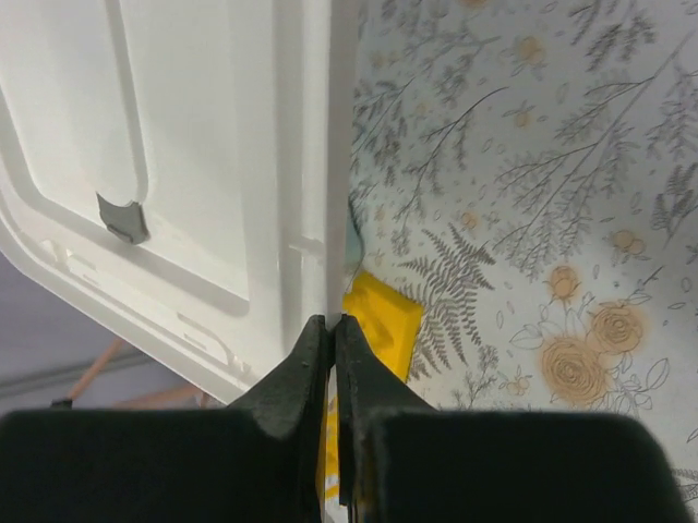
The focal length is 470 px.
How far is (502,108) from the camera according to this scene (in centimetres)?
31.1

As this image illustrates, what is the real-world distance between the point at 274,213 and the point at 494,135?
0.224 metres

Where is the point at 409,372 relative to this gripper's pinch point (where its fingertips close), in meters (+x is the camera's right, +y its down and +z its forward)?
(0.058, 0.077, 0.266)

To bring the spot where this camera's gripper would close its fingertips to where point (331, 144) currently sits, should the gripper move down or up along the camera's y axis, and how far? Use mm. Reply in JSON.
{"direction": "up", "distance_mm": 49}

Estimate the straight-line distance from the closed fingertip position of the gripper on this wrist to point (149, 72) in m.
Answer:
0.106

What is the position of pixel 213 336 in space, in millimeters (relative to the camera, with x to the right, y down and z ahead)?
(-54, 30, 185)

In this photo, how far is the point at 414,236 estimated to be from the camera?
39.0 cm

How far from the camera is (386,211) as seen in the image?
41.3 centimetres

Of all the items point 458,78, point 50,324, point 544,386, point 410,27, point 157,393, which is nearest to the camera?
point 544,386

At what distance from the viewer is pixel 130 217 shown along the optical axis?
0.633 ft

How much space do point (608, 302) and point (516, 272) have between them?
0.060 metres

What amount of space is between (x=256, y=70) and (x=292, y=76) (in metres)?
0.013

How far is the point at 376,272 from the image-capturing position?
43.3 cm

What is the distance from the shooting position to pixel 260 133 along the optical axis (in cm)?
13.6

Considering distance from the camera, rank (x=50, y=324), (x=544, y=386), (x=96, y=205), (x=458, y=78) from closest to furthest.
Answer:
(x=96, y=205), (x=544, y=386), (x=458, y=78), (x=50, y=324)

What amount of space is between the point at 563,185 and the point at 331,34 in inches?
8.83

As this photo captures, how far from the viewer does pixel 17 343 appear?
792 mm

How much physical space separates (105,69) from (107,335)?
85.2 cm

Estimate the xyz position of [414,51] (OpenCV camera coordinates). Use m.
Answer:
(0.050, -0.161, 0.362)

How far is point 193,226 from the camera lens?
17.7cm

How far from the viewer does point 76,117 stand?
189 mm

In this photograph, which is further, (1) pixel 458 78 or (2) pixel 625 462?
(1) pixel 458 78

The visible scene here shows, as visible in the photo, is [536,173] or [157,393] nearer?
[536,173]

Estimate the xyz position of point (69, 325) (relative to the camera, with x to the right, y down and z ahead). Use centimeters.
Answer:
(-49.7, 11.3, 81.7)

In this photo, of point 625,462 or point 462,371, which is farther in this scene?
point 462,371

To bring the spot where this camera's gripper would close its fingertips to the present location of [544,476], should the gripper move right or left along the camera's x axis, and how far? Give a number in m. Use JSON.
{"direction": "right", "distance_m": 0.018}

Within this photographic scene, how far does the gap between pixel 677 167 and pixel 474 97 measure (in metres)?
0.135
